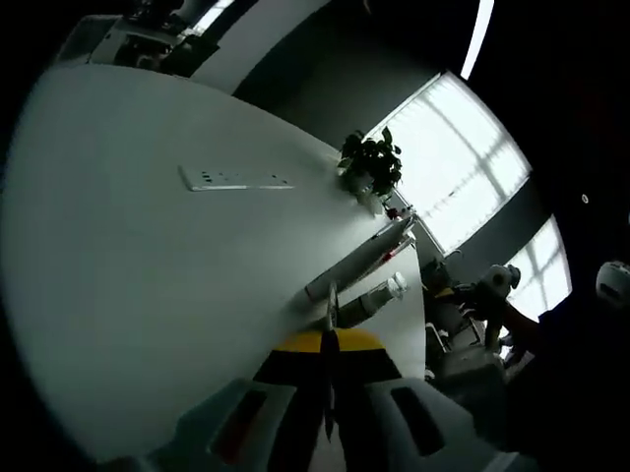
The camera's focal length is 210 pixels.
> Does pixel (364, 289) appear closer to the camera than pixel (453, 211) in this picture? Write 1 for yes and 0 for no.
1
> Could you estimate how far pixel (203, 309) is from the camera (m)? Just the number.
0.17
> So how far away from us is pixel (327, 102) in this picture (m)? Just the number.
2.34
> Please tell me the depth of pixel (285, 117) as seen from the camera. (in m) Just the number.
2.58
